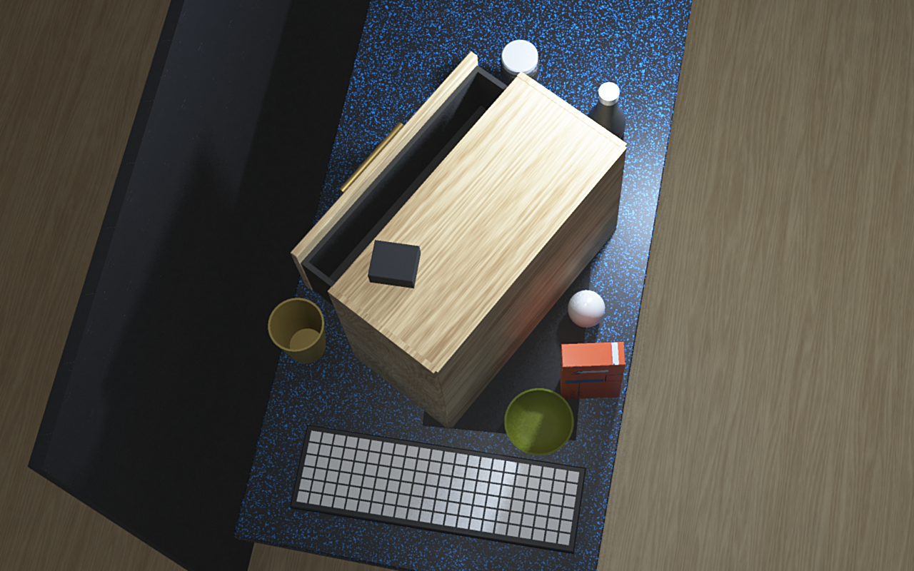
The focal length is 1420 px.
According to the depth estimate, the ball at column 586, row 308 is 7.1 feet from the camera.
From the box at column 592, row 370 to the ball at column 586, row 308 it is 0.5 feet.
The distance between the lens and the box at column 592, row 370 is 6.7 feet.
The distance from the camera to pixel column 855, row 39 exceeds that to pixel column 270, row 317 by 4.1 feet.
